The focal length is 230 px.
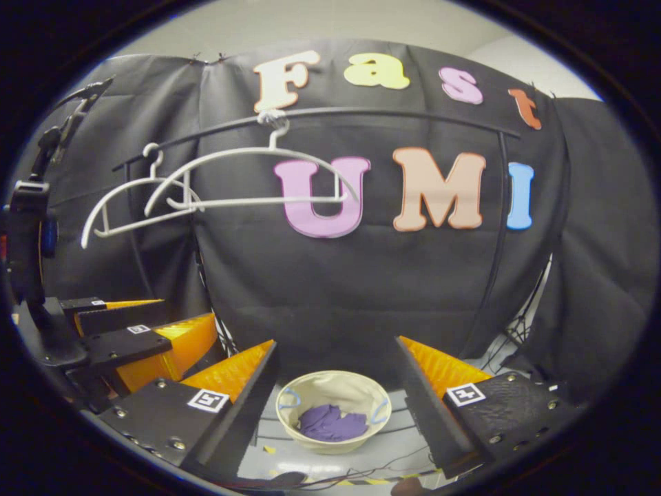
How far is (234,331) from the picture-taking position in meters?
0.825

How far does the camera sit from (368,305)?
0.785 metres

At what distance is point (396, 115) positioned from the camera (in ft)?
1.036

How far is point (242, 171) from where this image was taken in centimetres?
65.6

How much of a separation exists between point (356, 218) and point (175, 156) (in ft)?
2.087

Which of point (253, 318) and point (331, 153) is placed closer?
point (331, 153)

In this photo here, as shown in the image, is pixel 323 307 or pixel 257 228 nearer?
pixel 257 228

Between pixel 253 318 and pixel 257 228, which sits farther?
pixel 253 318

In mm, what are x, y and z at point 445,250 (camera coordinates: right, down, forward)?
(416, 8, 717)

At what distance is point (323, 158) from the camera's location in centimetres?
66.3

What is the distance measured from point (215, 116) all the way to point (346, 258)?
2.445ft

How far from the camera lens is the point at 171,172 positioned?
0.504 meters

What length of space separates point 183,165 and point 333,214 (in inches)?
20.84

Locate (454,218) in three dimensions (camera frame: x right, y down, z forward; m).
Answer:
(0.431, -0.122, 0.678)

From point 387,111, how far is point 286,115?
176 mm

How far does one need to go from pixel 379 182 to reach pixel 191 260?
0.716 m

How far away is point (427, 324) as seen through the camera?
798 mm

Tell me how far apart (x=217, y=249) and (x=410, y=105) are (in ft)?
2.940

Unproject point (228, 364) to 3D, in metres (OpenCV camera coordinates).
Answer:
(-0.064, 0.082, 0.109)

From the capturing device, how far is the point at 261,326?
2.648 feet

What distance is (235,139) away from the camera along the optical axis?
1.853 feet
